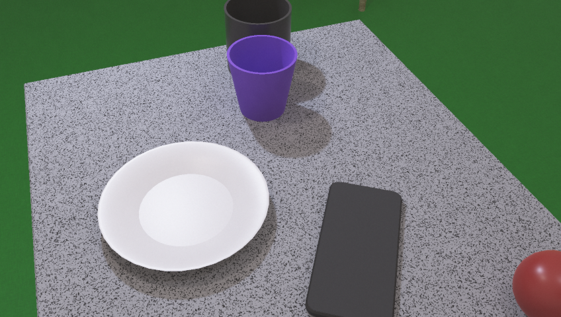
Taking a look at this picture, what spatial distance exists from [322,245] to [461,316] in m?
0.137

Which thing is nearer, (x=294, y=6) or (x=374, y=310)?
(x=374, y=310)

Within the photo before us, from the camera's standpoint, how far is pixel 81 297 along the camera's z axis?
44.3 cm

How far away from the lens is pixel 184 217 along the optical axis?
0.504 m

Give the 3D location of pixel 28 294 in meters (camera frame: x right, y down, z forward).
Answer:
(-0.576, 0.312, 1.142)

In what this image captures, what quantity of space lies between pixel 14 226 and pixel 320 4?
1.469 metres

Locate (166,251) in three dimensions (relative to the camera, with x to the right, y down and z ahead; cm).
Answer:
(-10.7, 8.7, 46.9)

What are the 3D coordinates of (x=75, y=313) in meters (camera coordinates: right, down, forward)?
(-0.177, 0.134, 0.432)

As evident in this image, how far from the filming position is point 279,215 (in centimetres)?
51.3

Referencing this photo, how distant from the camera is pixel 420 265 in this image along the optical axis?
47.4 centimetres

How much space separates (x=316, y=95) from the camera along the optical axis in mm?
657

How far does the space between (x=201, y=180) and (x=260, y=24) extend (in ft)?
0.687

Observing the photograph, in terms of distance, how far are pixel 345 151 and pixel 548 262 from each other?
243mm

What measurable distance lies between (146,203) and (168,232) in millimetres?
46

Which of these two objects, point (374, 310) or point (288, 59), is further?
point (288, 59)

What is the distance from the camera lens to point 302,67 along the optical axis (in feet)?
2.303

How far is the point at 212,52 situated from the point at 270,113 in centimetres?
17.6

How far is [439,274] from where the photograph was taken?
1.533ft

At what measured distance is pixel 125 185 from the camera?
52.0 centimetres

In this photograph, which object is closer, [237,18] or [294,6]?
[237,18]

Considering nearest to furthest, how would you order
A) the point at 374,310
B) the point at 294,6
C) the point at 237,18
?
the point at 374,310 → the point at 237,18 → the point at 294,6

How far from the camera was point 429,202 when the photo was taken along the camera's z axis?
1.738 feet

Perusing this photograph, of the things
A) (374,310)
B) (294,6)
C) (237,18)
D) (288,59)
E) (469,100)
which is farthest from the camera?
(294,6)
